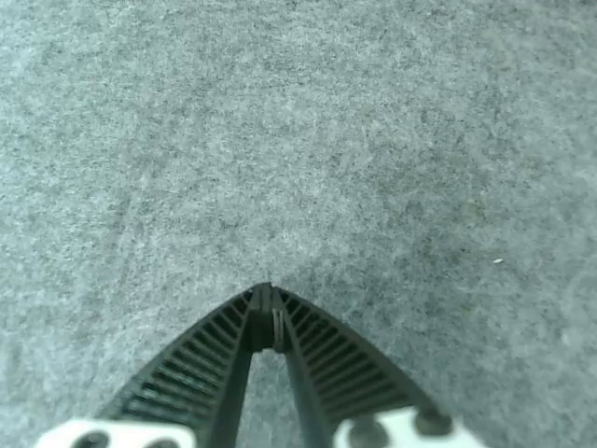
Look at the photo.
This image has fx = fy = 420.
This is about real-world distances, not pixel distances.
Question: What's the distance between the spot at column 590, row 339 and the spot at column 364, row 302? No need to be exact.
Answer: 9 cm

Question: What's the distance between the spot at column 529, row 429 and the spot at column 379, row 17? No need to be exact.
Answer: 19 cm

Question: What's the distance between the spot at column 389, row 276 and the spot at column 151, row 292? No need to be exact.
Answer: 9 cm

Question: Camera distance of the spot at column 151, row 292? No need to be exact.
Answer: 16 cm

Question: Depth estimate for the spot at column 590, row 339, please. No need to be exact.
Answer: 16 cm

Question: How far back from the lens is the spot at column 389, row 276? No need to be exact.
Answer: 17 cm

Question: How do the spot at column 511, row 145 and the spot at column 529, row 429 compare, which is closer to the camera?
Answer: The spot at column 529, row 429

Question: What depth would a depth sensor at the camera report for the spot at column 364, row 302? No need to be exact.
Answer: 16 cm

